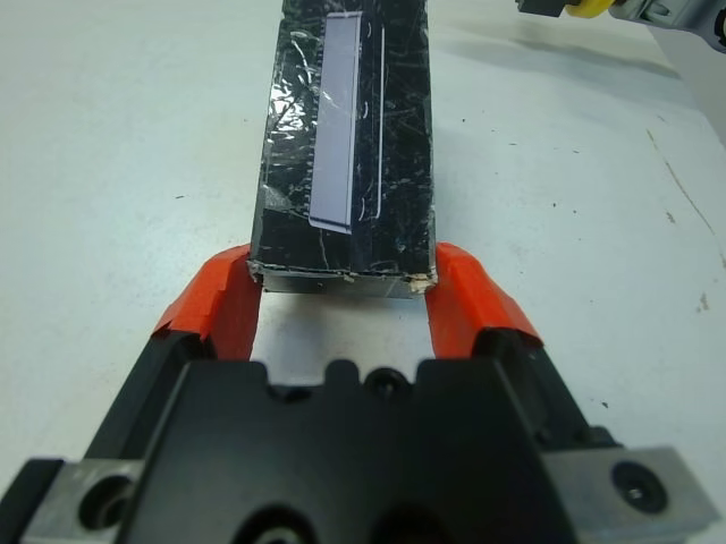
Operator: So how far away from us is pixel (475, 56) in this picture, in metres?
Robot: 0.252 metres
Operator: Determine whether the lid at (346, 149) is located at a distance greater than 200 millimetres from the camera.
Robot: nope
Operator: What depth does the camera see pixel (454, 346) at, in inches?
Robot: 3.8 inches
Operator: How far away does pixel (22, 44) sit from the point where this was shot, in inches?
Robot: 8.7 inches
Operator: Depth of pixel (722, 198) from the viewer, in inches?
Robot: 7.5 inches
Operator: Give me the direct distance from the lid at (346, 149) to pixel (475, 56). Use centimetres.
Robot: 21.2 centimetres
